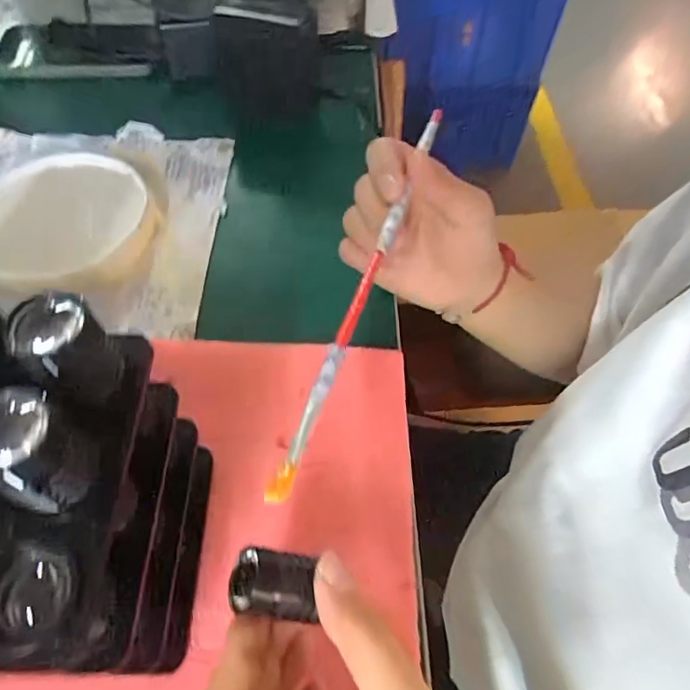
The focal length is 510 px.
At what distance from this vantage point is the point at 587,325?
39.0 cm

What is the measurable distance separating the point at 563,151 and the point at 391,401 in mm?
1856

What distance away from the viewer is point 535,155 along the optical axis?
178.7 centimetres

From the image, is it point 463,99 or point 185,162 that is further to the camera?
point 463,99

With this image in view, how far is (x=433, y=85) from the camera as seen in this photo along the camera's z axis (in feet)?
4.433

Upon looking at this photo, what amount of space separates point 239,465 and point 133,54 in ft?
1.265

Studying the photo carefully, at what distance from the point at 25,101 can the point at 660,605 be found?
602 mm

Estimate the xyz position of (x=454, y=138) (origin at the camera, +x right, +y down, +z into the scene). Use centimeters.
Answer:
(34.3, -64.8, 163.5)

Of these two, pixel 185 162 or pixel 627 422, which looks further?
pixel 185 162

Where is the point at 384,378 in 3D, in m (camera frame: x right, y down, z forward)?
(0.022, 0.019, 0.289)

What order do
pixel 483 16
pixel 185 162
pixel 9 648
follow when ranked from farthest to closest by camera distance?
pixel 483 16
pixel 185 162
pixel 9 648

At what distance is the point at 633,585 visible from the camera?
0.768 feet

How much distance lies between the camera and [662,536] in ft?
0.765

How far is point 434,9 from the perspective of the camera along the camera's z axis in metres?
1.180

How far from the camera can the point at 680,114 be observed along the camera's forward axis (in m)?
1.936

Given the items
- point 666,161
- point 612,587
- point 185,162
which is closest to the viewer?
point 612,587

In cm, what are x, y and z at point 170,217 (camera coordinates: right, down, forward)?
(-12.7, -9.2, 36.7)

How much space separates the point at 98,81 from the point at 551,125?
165.6cm

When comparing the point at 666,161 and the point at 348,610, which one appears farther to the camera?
the point at 666,161

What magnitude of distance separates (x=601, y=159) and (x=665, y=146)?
28.6 cm

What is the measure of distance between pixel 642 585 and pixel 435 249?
0.635 feet

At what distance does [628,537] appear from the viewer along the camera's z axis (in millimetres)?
246

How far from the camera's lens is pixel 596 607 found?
0.808 ft
